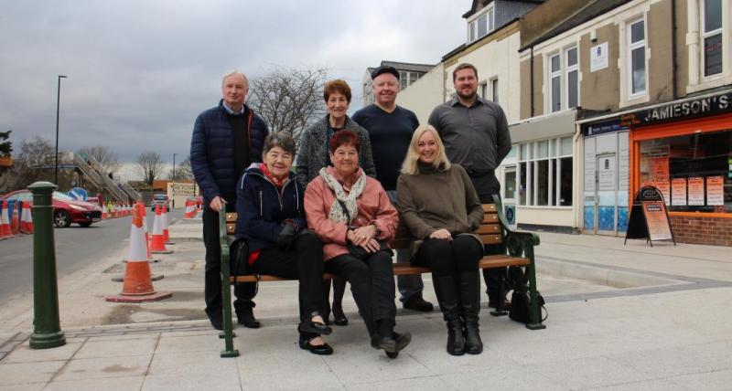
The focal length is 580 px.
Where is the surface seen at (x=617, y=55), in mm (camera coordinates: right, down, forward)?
(6439, -3601, 14836)

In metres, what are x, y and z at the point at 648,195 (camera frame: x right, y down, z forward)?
(5.74, 0.01, 11.77)

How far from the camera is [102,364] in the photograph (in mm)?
3508

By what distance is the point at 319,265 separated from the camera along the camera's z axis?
3.78 m

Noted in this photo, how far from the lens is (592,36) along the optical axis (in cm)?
1570

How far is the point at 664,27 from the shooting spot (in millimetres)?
13172

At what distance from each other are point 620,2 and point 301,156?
43.0 ft

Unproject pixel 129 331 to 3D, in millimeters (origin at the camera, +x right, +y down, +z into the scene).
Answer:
(-1779, 1022, 4352)

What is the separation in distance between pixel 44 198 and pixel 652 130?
1297 cm

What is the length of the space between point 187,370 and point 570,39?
16075mm

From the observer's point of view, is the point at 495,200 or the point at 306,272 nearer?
the point at 306,272

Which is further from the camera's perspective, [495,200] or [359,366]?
[495,200]

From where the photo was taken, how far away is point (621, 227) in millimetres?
14375

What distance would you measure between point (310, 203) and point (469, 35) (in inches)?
841

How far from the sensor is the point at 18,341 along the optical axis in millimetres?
4082

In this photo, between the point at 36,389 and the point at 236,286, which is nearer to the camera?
the point at 36,389

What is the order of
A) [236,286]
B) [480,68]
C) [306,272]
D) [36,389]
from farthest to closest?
[480,68]
[236,286]
[306,272]
[36,389]

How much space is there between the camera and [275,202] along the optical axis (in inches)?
161

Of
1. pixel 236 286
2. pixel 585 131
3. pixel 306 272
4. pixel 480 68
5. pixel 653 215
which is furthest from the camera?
pixel 480 68

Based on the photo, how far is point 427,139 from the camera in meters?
4.26

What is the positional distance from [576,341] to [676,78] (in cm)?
1103

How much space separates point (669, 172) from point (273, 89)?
13320 mm

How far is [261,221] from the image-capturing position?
4.01 m
